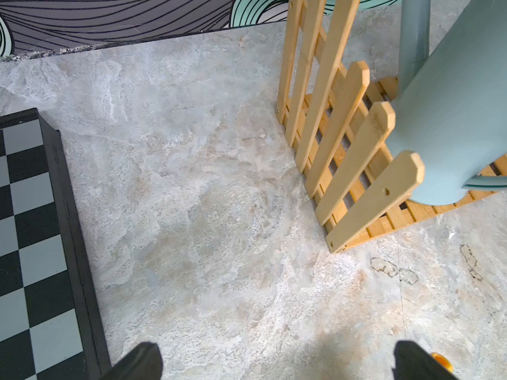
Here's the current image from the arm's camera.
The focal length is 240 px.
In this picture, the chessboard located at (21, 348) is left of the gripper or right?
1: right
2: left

2

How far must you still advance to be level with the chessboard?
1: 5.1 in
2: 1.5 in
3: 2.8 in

3

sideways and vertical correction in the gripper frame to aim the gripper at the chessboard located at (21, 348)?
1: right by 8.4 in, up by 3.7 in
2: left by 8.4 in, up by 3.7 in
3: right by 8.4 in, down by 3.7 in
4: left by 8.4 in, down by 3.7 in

4

